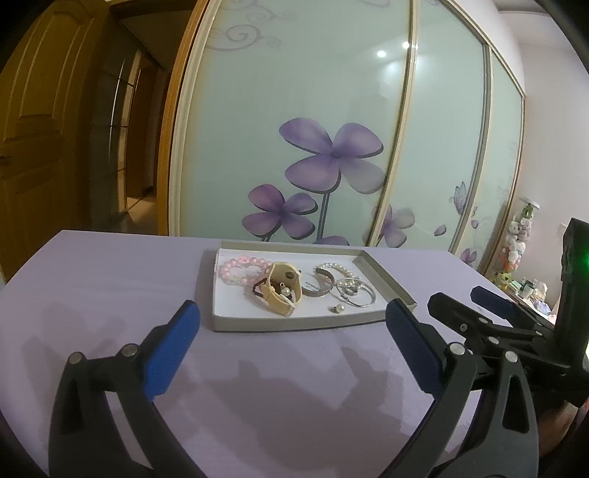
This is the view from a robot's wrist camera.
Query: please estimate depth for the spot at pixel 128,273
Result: 28.0 cm
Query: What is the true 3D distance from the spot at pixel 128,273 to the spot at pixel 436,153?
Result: 127.8 cm
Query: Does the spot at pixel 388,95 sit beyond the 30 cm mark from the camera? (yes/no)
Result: Yes
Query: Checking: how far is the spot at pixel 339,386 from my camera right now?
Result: 19.4 cm
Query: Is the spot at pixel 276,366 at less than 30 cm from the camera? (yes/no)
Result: Yes
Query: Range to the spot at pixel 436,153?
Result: 92.5 cm
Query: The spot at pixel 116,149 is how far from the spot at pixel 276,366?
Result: 263.2 cm
